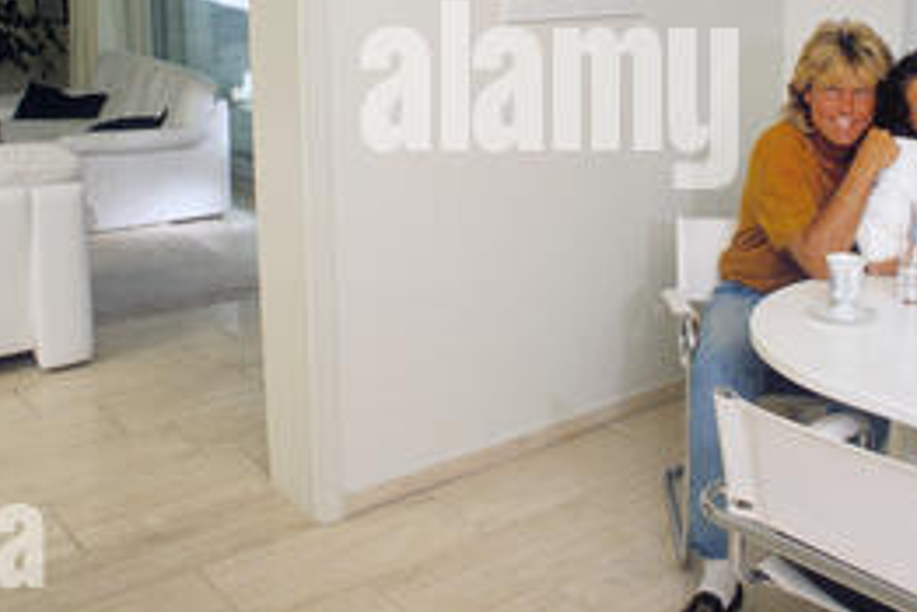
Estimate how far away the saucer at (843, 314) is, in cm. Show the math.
Edge pixels: (812, 312), (875, 312)
Real size ≈ 12.6 cm
Size in the image = 875 - 812 = 63 px
Focal length ≈ 1150 px
Distance from the camera = focal length · real size / size in the image = 1150 · 12.6 / 63 = 230.0 cm
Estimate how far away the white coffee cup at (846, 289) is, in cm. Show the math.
Edge pixels: (845, 252), (849, 319)
Real size ≈ 13.4 cm
Size in the image = √((849 - 845)² + (319 - 252)²) = 67 px
Distance from the camera = focal length · real size / size in the image = 1150 · 13.4 / 67 = 230.0 cm
